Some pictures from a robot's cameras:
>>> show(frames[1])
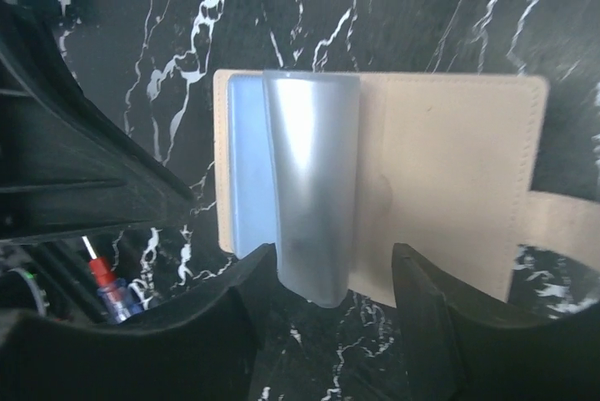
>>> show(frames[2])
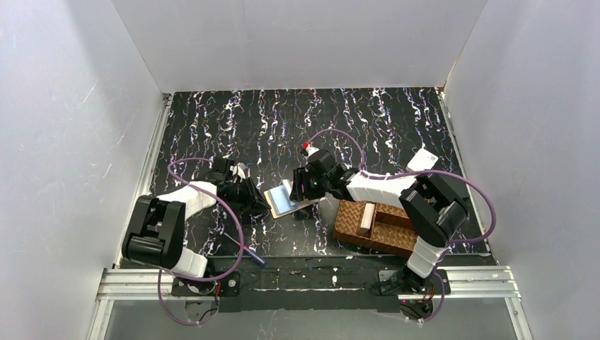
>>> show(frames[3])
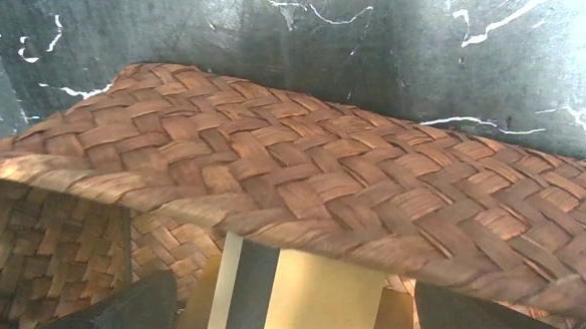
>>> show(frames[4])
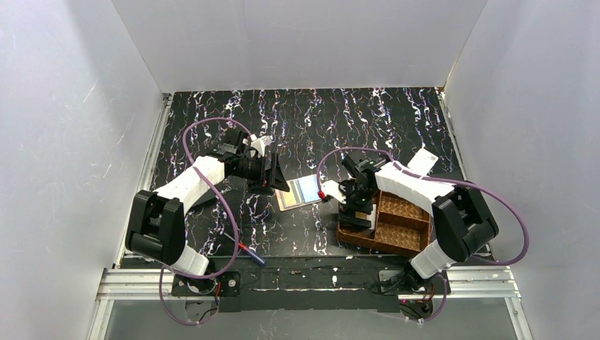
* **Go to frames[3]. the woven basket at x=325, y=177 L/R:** Right
